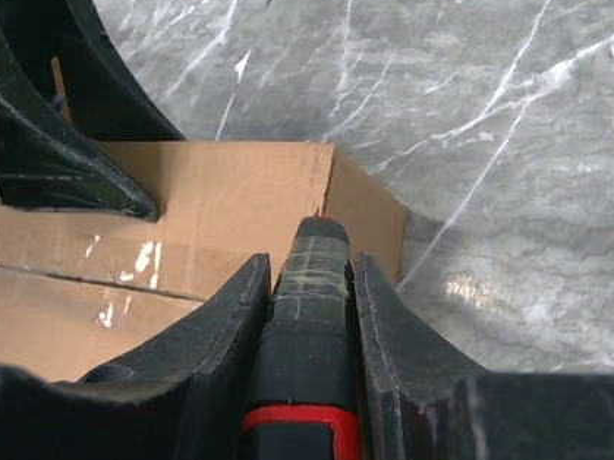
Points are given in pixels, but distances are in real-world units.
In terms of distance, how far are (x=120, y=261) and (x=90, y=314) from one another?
0.104ft

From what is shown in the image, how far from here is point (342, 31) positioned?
0.406 meters

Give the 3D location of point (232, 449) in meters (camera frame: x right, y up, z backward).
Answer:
(-0.012, -0.035, -0.094)

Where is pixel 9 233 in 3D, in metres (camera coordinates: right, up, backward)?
(-0.182, -0.002, -0.359)

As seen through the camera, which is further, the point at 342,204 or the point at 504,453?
the point at 342,204

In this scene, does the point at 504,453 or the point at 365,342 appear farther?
the point at 365,342

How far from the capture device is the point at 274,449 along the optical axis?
0.297 feet

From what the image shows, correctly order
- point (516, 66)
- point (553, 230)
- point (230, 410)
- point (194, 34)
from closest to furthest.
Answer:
point (230, 410) → point (553, 230) → point (516, 66) → point (194, 34)

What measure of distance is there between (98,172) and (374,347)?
0.235 meters

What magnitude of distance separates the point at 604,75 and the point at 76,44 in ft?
0.948

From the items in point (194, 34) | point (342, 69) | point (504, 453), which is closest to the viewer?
point (504, 453)

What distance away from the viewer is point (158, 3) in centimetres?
51.2

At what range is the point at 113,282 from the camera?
31.1 centimetres

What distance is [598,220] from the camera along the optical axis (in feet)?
0.969

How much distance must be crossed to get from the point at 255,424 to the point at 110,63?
0.265m

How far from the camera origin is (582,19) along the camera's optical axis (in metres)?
0.325

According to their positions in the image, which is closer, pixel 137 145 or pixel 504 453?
pixel 504 453

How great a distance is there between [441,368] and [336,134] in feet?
1.044

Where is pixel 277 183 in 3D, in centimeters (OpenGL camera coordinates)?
(-1.4, 2.2, -27.1)

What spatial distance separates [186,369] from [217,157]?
0.221 metres

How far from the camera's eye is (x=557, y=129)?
0.317 m

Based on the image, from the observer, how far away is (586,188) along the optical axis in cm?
30.2

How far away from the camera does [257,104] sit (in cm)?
42.7
